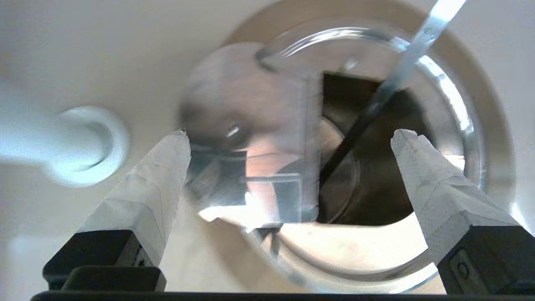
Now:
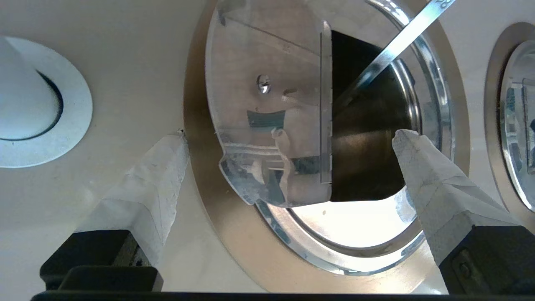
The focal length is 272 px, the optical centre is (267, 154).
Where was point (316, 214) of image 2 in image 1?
[300, 234]
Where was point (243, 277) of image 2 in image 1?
[230, 281]
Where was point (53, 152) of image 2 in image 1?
[100, 177]
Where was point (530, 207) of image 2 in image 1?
out of view
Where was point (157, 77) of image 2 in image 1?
[169, 123]
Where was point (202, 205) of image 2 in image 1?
[197, 218]
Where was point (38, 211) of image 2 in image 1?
[90, 214]
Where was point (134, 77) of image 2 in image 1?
[153, 124]
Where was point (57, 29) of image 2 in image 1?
[109, 98]
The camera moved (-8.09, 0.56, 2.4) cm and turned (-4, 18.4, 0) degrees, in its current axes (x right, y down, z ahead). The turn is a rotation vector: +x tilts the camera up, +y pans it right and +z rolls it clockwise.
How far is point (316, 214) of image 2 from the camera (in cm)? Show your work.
In image 1: (300, 234)
Lens distortion: small
Corrected for the turn = (300, 234) rotated by (4, -18.4, 0) degrees = (212, 214)
Shift in x = 212 - 316 = -104 px
Pixels from centre = 212 - 267 = -55 px
Depth = (focal length · move right - pixels from centre · move ahead) / shift = (272 · (-8.09) - (-55) · 2.4) / (-104) = (-2200.48 - (-132)) / (-104) = -2068.48 / (-104) = 19.9 cm
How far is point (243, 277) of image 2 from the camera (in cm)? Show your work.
In image 1: (230, 281)
Lens distortion: small
Corrected for the turn = (230, 281) rotated by (4, -18.4, 0) degrees = (136, 270)
Shift in x = 136 - 243 = -107 px
Pixels from centre = 136 - 267 = -131 px
Depth = (focal length · move right - pixels from centre · move ahead) / shift = (272 · (-8.09) - (-131) · 2.4) / (-107) = (-2200.48 - (-314.4)) / (-107) = -1886.08 / (-107) = 17.6 cm
